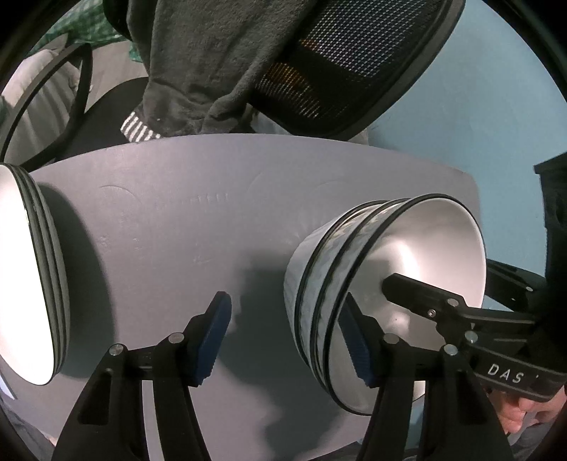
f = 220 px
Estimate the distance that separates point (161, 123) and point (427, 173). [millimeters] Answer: About 386 millimeters
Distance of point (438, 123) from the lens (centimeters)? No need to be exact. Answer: About 28 centimeters
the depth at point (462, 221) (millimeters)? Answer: About 79 millimeters
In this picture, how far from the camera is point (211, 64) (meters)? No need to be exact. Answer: About 0.20 meters
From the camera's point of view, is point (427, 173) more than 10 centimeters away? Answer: Yes
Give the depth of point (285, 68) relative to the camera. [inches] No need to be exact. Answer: About 8 inches
